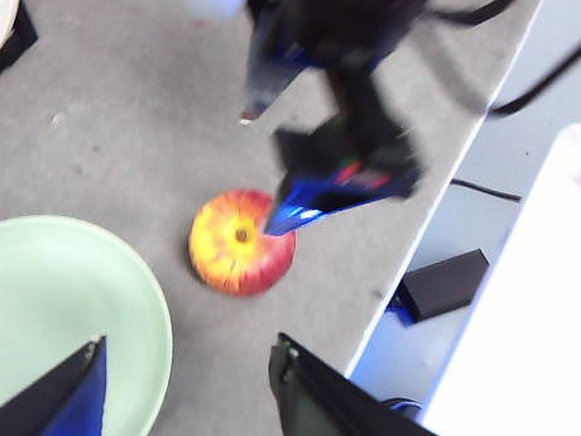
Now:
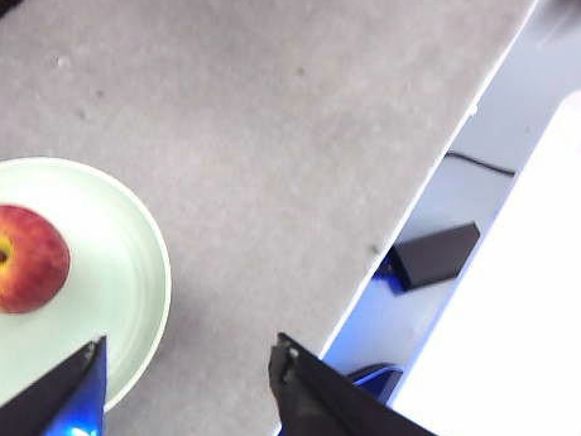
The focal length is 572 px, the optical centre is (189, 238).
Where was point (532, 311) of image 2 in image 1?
[543, 352]
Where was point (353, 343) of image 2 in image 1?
[365, 377]
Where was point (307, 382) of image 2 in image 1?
on the gripper
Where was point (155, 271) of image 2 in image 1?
[157, 326]
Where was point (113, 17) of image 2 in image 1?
[106, 72]
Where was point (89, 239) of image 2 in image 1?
[88, 295]
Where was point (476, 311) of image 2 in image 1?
[486, 355]
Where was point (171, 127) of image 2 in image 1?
[167, 178]
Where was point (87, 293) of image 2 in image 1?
hidden
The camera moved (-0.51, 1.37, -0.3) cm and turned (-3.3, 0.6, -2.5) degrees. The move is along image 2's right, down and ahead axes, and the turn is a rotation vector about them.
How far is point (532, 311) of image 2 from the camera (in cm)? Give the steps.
Same point in image 1: (543, 352)
Lens distortion: small
Corrected for the turn = (543, 352) rotated by (3.3, -0.6, 2.5) degrees = (527, 332)
Parallax in y = 332 - 311 = 21 px
Pixels from centre = 332 - 238 = 94 px
Depth = (focal length * move down - pixels from centre * move ahead) / parallax = (572 * 1.37 - 94 * (-0.3)) / 21 = (783.64 - (-28.2)) / 21 = 811.84 / 21 = 38.7 cm
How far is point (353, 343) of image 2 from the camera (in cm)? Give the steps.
Same point in image 1: (365, 377)
Lens distortion: small
Corrected for the turn = (365, 377) rotated by (3.3, -0.6, 2.5) degrees = (351, 349)
Parallax in y = 349 - 343 = 6 px, too small to triangulate
Depth ≈ 118.4 cm
